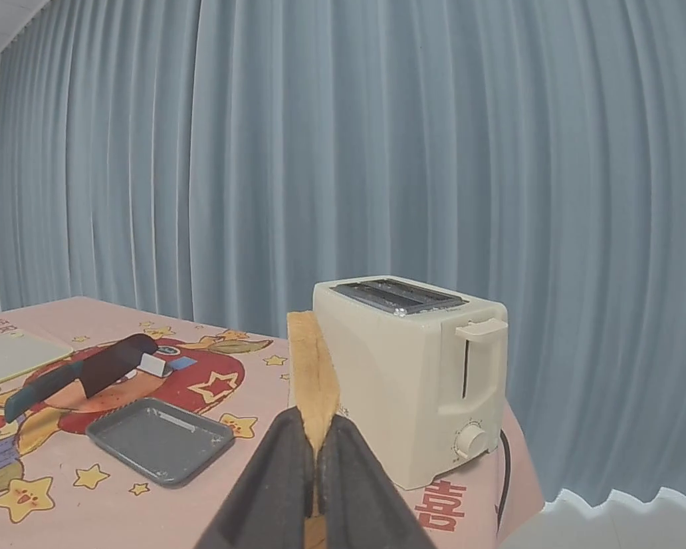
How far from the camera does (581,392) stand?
952 mm

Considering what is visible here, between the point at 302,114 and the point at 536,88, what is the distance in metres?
0.760

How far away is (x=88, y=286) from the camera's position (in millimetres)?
1752

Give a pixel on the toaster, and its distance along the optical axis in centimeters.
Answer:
(413, 368), 28.1 centimeters

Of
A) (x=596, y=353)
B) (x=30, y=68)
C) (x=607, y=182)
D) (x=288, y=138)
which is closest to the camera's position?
(x=607, y=182)

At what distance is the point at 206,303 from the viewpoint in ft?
4.440

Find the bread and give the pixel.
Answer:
(312, 368)

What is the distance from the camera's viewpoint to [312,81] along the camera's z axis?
107.8 cm

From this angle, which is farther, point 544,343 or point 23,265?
point 23,265

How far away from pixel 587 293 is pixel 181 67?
1728mm

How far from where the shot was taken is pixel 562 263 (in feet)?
3.034

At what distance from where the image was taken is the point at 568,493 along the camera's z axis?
1.026 meters

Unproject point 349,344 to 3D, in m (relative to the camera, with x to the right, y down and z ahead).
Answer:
(0.008, 0.073, 0.358)

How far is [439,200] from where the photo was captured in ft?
3.306

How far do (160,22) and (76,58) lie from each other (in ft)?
2.944

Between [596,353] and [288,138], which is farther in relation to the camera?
[288,138]

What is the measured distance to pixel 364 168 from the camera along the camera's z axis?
1076 mm

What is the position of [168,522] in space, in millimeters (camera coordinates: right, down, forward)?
(-140, 211, 235)

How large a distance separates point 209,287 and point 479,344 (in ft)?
4.064
